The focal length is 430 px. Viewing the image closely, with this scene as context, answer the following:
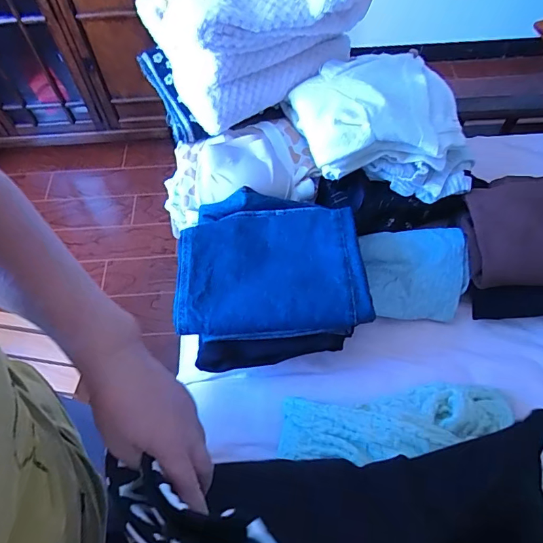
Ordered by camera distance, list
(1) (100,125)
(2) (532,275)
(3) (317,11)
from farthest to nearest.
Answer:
(1) (100,125)
(2) (532,275)
(3) (317,11)

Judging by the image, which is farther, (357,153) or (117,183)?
(117,183)

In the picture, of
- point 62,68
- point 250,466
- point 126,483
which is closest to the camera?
point 126,483

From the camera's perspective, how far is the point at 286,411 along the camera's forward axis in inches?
25.43

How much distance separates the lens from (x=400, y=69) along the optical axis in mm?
690

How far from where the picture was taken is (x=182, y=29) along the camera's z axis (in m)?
0.678

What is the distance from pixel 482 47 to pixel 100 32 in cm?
155.2

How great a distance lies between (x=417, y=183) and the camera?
0.705 metres

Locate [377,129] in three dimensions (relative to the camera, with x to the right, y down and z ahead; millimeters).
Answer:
(155, -207, 632)

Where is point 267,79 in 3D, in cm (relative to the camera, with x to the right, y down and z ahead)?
(-0.7, -31.4, 70.9)

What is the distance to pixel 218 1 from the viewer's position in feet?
1.979

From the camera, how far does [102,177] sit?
5.920ft

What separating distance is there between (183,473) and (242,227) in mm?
410

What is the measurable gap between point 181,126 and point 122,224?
3.253 ft

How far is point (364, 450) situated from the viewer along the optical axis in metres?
0.572

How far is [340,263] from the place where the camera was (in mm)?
621

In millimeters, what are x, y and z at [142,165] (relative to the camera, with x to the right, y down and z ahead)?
(-530, -436, 1774)

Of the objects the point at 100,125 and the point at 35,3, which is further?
the point at 100,125

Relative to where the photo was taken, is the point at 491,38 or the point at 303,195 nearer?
the point at 303,195

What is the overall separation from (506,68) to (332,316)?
5.627ft

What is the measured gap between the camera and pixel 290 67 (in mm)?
713

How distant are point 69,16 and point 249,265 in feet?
4.160

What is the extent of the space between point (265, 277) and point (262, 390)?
0.204m
